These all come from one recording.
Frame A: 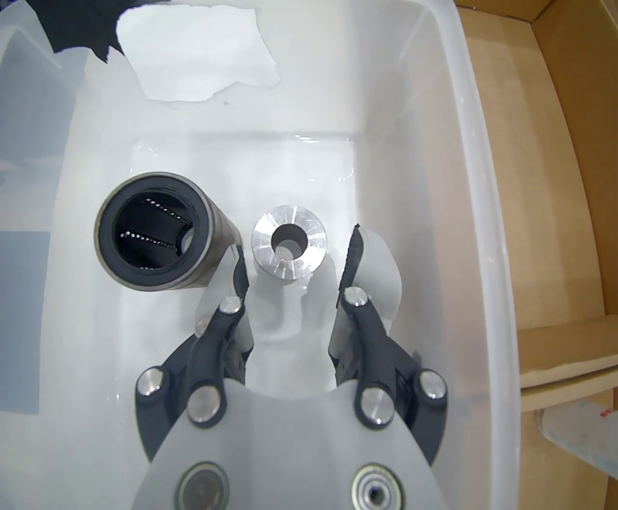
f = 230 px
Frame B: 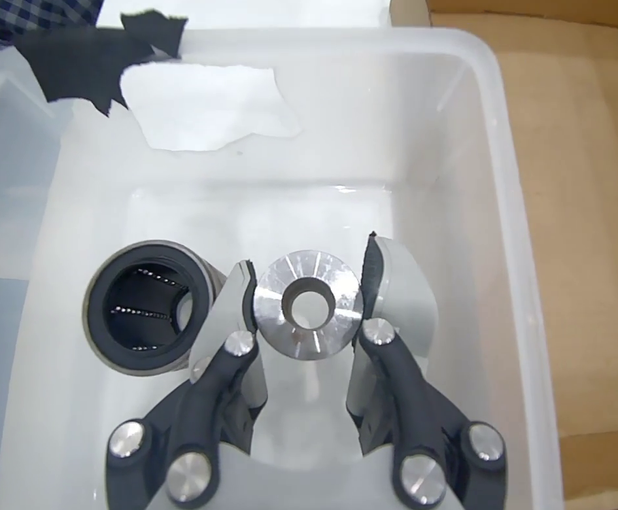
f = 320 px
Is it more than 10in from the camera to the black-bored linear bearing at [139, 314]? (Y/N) N
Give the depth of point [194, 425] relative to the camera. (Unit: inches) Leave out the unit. 2.6
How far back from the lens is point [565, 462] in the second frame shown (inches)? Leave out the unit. 5.1
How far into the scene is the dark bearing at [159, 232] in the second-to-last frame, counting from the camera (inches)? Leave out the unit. 4.8
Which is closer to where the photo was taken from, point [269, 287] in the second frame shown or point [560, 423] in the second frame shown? point [269, 287] in the second frame shown
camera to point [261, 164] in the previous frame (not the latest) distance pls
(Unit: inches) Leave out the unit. 6.9
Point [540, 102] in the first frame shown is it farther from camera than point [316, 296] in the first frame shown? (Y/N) Y
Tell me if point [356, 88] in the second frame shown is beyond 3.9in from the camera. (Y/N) Y
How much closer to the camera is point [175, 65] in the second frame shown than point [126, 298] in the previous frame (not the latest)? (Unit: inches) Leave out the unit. 1.4
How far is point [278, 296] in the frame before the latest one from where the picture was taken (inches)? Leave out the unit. 6.4
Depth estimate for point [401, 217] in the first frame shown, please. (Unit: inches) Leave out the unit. 4.9
